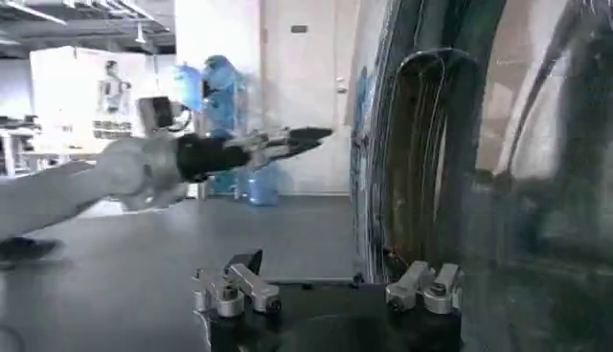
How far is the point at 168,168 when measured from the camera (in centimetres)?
43.9

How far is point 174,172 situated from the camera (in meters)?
0.444

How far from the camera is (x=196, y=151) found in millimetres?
436

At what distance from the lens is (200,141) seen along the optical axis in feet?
1.446

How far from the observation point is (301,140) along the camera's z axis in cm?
46.5

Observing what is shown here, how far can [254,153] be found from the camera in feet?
1.406

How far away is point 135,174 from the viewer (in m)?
0.436

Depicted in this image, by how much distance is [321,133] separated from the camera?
0.480m

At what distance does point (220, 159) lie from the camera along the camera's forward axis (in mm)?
432
